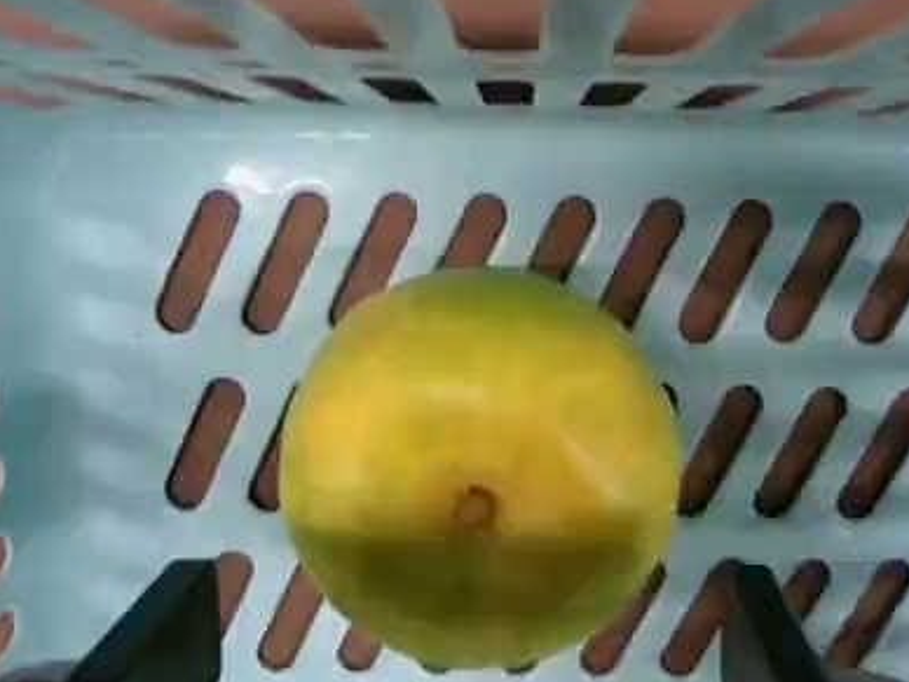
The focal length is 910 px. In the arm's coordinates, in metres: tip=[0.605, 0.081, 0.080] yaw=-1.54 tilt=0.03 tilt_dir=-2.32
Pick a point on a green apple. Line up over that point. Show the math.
Green apple: pixel (483, 469)
Spot straight below the gripper: (479, 549)
Error right in the image ~ 0.000 m
Error up in the image ~ 0.015 m
Image right, in the arm's axes = (cos(yaw), sin(yaw)) = (cos(-1.54), sin(-1.54)) = (0.031, -1.000)
Image up, in the arm's axes = (-sin(yaw), cos(yaw)) = (1.000, 0.031)
Move = error right * image right + error up * image up = 0.000 * (0.031, -1.000) + 0.015 * (1.000, 0.031) = (0.015, 0.000) m
Target = tip + move = (0.605, 0.081) + (0.015, 0.000) = (0.620, 0.081) m
Distance to move = sqrt(0.015**2 + 0.000**2) = 0.015 m
Lined up before the move (within 0.02 m)? 0.015 < 0.02, so yes
